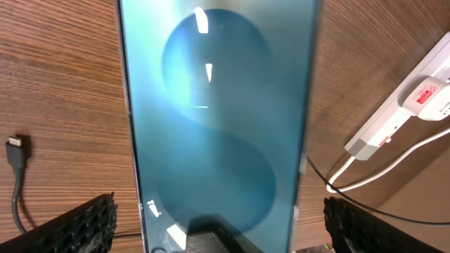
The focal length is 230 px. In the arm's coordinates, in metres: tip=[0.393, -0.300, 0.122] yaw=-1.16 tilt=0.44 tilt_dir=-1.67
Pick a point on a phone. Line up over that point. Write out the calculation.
Phone: pixel (218, 55)
Where the gripper would land: (221, 204)
Error right in the picture ≈ 0.006 m
Error up in the picture ≈ 0.056 m
Picture right, in the arm's axes = (cos(yaw), sin(yaw)) = (cos(-1.16), sin(-1.16)) = (0.399, -0.917)
Picture up, in the arm's axes = (-sin(yaw), cos(yaw)) = (0.917, 0.399)
Move = error right * picture right + error up * picture up = 0.006 * (0.399, -0.917) + 0.056 * (0.917, 0.399) = (0.054, 0.017) m
New position = tip + move = (0.393, -0.300) + (0.054, 0.017) = (0.447, -0.283) m
Length of the move = sqrt(0.054^2 + 0.017^2) = 0.057 m
Lined up already (within 0.02 m)? 0.057 >= 0.02, so no
